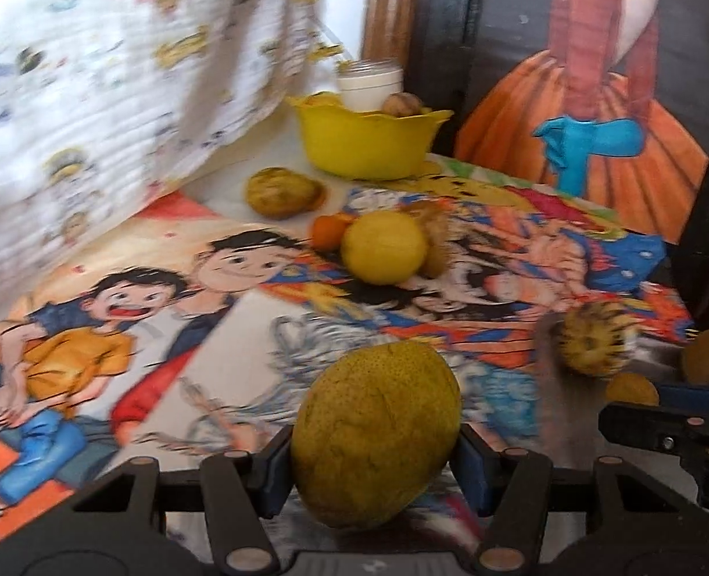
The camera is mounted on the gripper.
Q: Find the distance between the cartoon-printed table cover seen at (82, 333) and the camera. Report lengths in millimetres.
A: 232 millimeters.
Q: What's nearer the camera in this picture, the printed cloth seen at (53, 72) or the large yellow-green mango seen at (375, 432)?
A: The large yellow-green mango.
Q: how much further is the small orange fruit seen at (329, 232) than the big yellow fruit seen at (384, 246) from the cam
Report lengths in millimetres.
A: 56 millimeters.
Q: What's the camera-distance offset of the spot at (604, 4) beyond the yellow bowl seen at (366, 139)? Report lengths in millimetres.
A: 147 millimeters.
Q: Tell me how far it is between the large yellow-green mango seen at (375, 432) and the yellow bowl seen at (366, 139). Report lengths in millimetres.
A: 436 millimeters.
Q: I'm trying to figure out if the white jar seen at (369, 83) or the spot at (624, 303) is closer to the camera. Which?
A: The spot at (624, 303).
